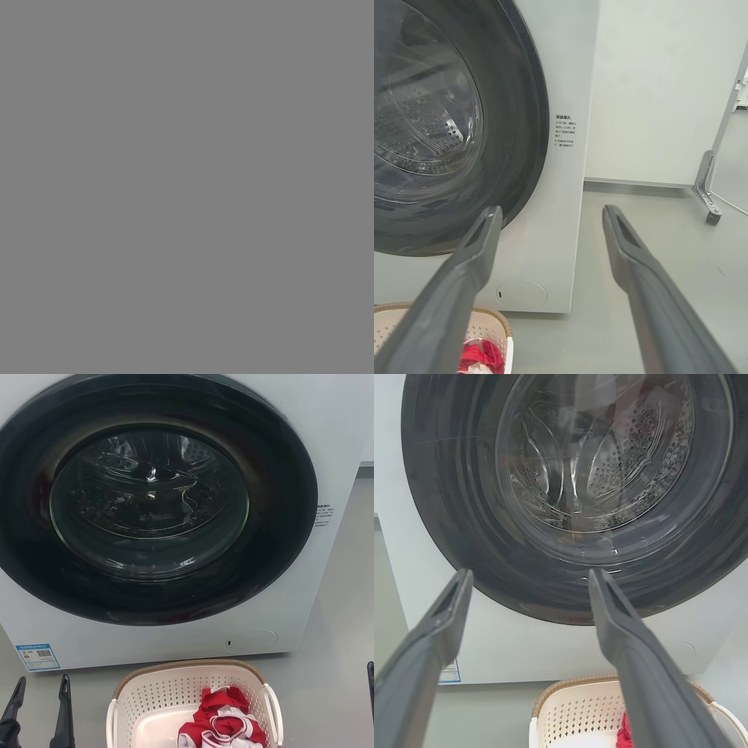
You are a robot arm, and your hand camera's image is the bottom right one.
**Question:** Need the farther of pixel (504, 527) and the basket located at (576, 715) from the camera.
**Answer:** the basket located at (576, 715)

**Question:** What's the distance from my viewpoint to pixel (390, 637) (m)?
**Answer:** around 0.641m

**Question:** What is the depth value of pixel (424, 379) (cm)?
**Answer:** around 25.0cm

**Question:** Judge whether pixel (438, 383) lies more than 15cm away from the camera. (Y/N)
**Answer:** Y

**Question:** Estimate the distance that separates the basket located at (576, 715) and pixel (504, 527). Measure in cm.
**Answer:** around 36.1cm

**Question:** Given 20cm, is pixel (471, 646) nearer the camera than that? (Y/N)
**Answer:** N

